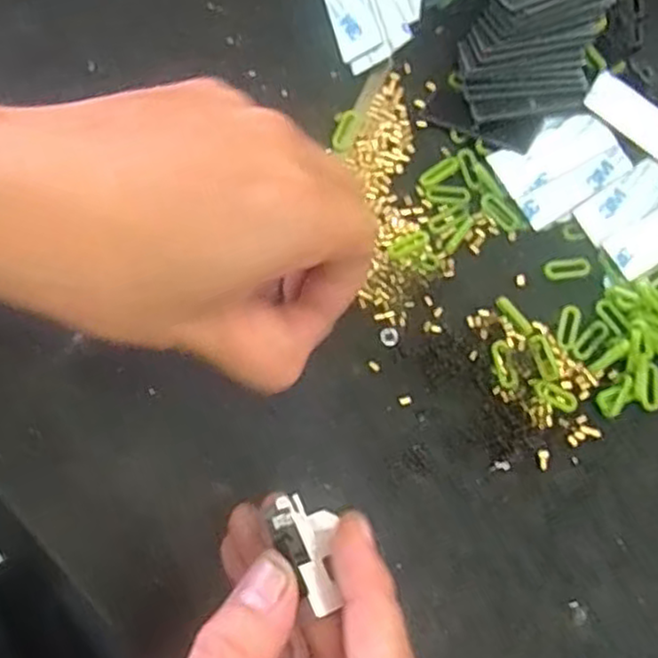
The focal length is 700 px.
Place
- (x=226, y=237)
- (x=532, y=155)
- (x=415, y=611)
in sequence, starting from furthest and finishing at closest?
(x=532, y=155) → (x=415, y=611) → (x=226, y=237)

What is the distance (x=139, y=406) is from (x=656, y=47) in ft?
0.927

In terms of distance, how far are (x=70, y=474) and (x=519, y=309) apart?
7.64 inches

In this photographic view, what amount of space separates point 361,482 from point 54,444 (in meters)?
0.123

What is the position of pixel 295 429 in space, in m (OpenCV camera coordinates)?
(-0.014, 0.040, 0.278)

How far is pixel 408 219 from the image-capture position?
300 mm

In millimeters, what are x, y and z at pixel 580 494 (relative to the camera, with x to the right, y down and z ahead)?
(100, 66, 278)

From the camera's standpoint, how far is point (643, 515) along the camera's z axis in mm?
278

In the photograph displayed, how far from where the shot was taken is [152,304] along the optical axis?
0.205 meters

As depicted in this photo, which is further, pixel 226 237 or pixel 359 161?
pixel 359 161

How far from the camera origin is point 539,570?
271mm

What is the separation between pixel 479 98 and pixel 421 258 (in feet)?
0.244

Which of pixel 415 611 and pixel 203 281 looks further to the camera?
pixel 415 611

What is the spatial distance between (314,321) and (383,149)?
0.100 meters

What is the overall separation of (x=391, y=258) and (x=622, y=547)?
146 millimetres

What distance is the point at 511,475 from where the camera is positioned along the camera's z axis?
0.278 metres

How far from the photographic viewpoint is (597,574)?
27.1 centimetres

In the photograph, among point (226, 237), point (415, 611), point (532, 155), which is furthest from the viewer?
point (532, 155)

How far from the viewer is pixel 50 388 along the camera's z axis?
27.9 centimetres

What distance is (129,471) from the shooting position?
274mm

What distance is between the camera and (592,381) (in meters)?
0.287

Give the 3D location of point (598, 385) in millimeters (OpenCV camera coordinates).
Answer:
(110, 23, 287)

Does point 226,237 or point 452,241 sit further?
point 452,241
